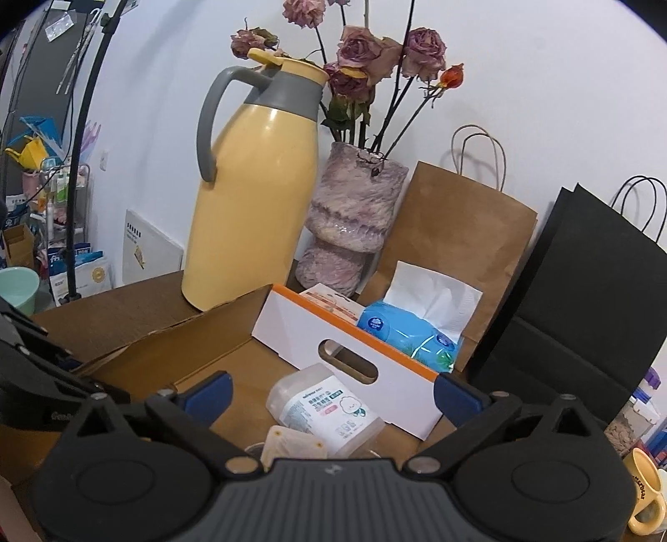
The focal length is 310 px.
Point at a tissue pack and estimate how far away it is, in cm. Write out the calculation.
Location: (411, 329)
Edges: (365, 309), (454, 359)
Apparent size = √((454 − 365)² + (359 − 309)²) = 102 px
Real size ≈ 12.9 cm
Depth = focal length × real size / apparent size = 310 × 12.9 / 102 = 39.2 cm
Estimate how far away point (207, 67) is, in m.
0.65
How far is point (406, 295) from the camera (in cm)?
43.2
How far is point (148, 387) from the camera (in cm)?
21.8
